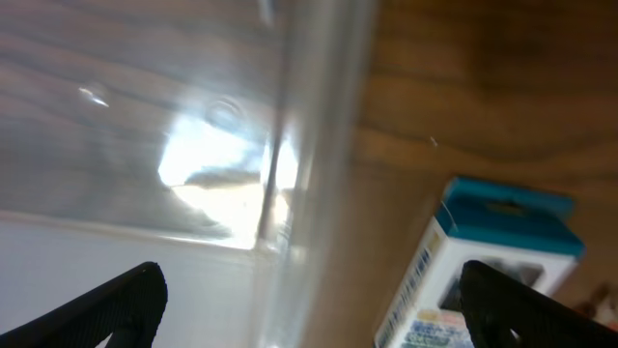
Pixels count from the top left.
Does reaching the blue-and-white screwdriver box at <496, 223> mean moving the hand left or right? right
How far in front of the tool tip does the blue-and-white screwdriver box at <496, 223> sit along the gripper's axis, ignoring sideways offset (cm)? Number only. 6.8
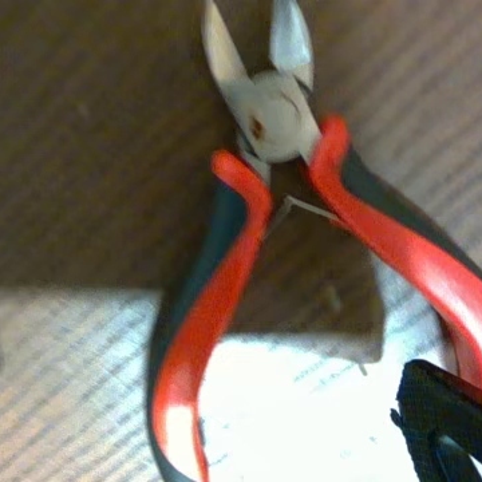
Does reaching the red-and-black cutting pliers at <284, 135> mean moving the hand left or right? right
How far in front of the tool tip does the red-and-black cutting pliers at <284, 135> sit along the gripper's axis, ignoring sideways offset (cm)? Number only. 0.9
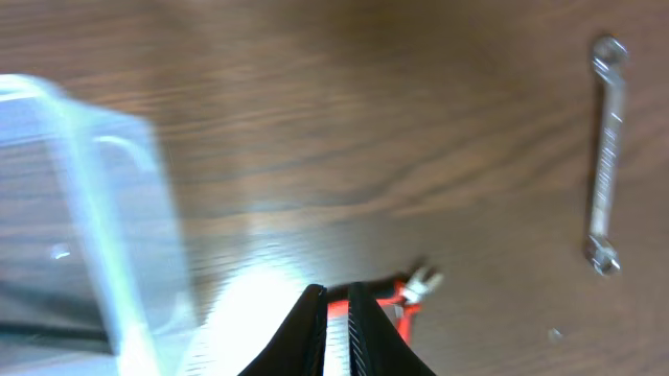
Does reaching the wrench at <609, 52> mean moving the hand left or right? right
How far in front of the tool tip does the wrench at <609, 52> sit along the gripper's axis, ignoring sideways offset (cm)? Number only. 18.2
